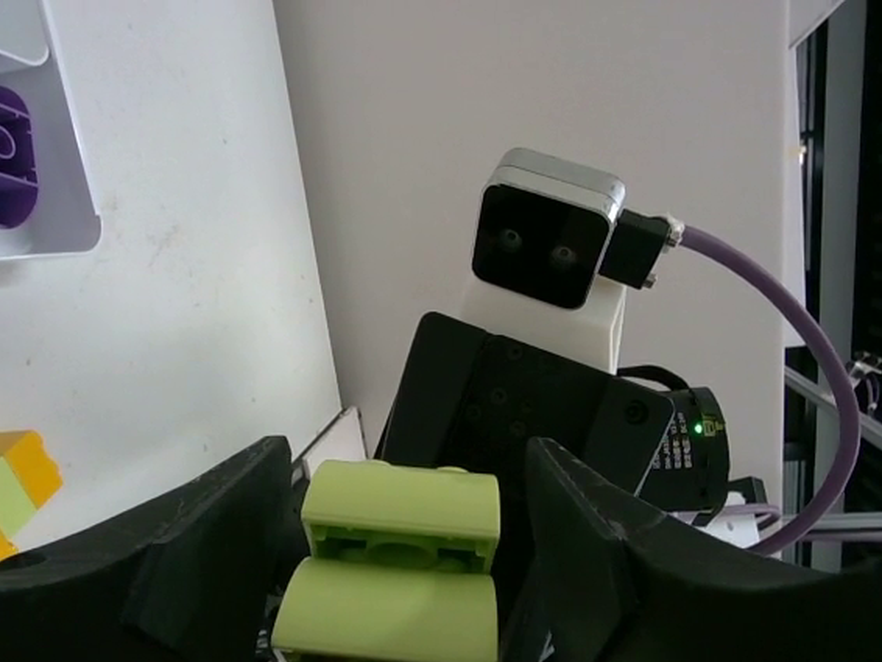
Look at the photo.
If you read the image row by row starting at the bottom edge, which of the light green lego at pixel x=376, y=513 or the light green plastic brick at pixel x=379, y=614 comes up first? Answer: The light green plastic brick
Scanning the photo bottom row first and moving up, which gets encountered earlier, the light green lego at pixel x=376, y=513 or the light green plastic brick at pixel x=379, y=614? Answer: The light green plastic brick
